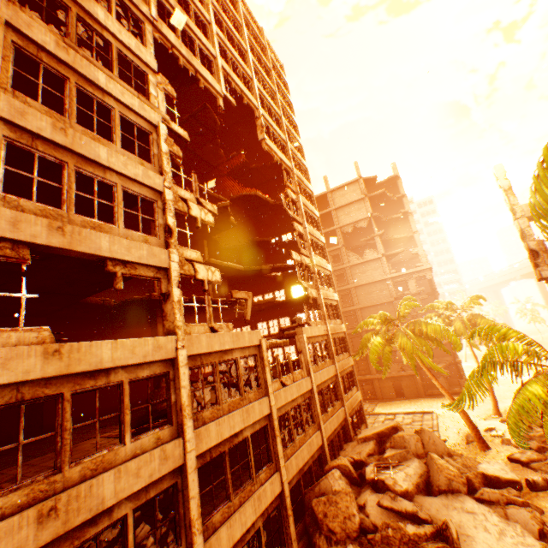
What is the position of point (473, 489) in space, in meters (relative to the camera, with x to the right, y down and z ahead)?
(9.31, 10.07, 12.81)

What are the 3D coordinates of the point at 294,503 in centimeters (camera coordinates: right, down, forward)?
(98, 1120, 1334)

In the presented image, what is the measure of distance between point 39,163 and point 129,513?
9929mm

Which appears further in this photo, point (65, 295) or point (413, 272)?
point (413, 272)

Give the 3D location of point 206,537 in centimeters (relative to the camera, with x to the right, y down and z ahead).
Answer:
(-199, 781, 812)

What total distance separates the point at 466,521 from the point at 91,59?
72.6ft

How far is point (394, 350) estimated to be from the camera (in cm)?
3578

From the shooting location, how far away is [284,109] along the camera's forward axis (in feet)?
96.5

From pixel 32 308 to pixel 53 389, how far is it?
29.4 ft

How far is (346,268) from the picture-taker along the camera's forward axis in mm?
40219

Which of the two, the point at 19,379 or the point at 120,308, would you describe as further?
the point at 120,308

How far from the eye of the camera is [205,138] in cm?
2028

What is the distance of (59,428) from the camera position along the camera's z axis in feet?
19.4

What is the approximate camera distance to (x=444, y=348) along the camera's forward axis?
837 inches

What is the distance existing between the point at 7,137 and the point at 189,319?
62.8 ft

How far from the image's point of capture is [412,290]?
35688 mm

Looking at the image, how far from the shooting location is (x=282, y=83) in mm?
33594

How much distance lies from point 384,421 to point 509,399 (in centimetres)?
1383

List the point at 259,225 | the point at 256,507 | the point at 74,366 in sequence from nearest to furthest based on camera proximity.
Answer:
the point at 74,366 → the point at 256,507 → the point at 259,225

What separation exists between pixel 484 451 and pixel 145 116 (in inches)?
1006

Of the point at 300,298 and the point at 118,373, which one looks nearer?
the point at 118,373

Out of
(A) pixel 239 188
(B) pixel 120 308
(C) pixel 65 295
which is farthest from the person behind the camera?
(A) pixel 239 188

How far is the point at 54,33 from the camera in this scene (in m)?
8.30
